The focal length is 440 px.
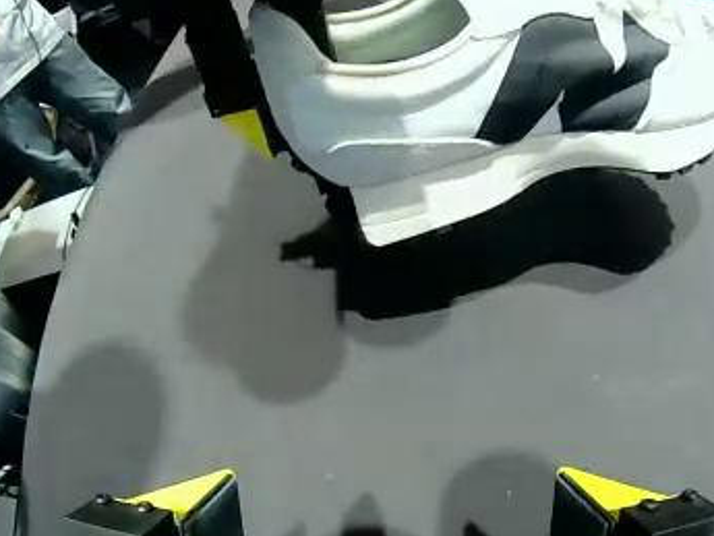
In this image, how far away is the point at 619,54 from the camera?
0.158 metres

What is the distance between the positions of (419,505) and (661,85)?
0.825 feet

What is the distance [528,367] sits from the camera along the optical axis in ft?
0.790

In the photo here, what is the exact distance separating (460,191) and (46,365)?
1.122ft

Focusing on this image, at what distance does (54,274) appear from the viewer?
66.7cm

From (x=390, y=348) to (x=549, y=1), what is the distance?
0.686 feet

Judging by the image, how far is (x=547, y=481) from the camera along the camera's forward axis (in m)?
0.201

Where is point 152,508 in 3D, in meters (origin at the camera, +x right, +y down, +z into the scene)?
(-0.045, 0.049, 0.076)

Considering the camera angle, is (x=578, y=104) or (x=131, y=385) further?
(x=131, y=385)

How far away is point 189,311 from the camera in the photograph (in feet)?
0.985

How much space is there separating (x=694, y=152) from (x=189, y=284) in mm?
342

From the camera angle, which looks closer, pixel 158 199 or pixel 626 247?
pixel 626 247

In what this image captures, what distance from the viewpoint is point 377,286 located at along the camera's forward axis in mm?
288

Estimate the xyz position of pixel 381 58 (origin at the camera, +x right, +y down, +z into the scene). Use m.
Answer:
(0.010, -0.098, 0.189)

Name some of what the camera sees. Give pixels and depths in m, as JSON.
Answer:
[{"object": "white shoe", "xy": [530, 44], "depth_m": 0.158}]

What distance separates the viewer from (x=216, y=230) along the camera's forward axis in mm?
341

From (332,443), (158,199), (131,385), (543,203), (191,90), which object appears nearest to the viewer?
(332,443)

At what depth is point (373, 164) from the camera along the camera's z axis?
0.184m
